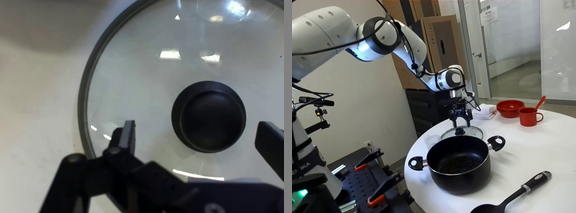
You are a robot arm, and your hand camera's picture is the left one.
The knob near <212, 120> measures 61 mm across.
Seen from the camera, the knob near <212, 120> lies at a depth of 176 mm.
